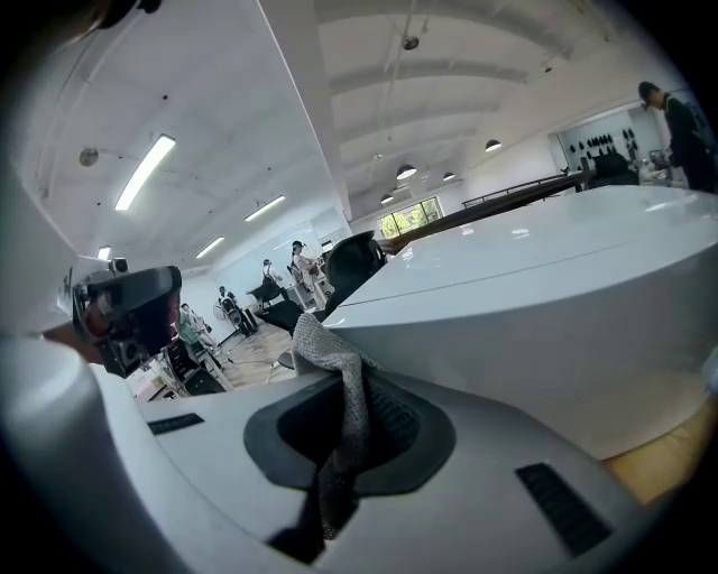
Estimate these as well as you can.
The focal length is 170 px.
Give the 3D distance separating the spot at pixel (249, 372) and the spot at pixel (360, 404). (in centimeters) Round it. About 318 cm
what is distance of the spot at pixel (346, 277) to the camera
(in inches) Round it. About 25 in
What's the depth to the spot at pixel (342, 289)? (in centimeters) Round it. About 59 cm
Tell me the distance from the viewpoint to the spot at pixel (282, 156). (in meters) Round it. About 3.26 m
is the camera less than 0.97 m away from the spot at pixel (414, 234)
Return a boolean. True
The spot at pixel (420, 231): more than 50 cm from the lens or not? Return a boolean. True
